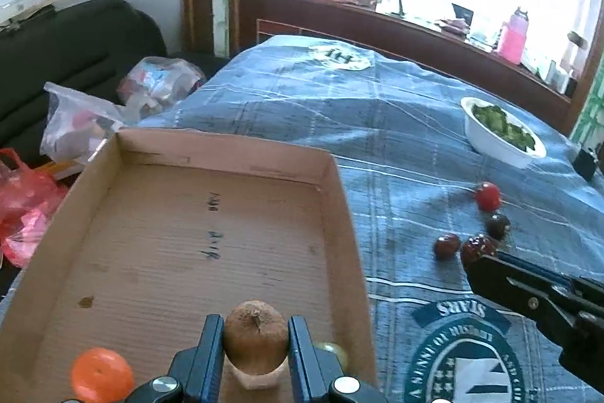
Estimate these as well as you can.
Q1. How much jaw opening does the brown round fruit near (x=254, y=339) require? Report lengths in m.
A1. Probably around 0.023 meters.

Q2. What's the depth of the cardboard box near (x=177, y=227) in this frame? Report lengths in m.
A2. The depth is 0.242 meters.

